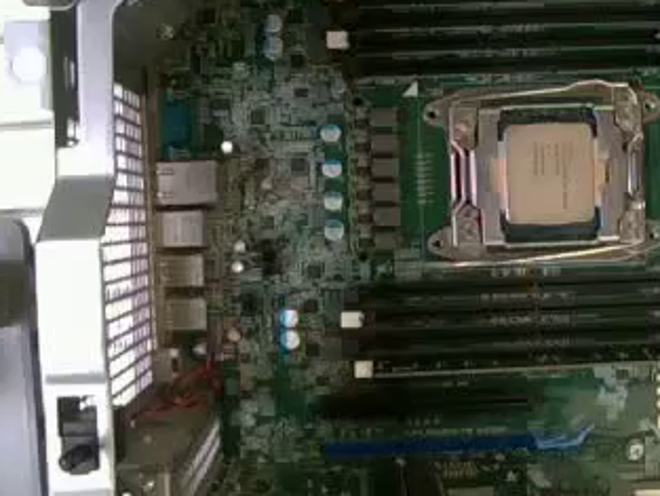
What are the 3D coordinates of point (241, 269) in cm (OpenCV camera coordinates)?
(-3.7, 0.9, 35.1)

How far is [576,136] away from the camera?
1.145 ft

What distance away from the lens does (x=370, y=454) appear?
0.352 m

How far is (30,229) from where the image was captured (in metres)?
0.382

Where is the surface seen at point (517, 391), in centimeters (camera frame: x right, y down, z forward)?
(8.1, 6.2, 35.9)

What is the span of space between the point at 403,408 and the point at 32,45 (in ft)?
0.705

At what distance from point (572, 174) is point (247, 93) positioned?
14.2cm

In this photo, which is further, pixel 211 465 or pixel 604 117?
pixel 604 117

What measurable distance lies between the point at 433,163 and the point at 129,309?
14.4 centimetres

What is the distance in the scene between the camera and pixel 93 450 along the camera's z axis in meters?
0.211

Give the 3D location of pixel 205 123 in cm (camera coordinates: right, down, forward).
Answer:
(-5.4, -5.4, 35.8)

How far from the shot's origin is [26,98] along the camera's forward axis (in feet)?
1.244

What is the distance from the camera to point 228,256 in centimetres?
35.8

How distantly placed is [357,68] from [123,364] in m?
0.160

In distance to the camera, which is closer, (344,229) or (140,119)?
(140,119)

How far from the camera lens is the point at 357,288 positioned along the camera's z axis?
0.351 metres

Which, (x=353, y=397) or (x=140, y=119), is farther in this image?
(x=353, y=397)

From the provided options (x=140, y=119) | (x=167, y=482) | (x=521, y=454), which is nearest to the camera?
(x=167, y=482)

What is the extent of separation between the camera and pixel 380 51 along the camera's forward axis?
1.158ft

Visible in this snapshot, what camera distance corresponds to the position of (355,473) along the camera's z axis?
32.8 cm

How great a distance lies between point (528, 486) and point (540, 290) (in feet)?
0.285

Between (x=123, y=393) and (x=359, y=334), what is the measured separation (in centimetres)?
11.0

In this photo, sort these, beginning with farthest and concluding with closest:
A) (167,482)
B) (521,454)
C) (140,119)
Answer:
(521,454)
(140,119)
(167,482)
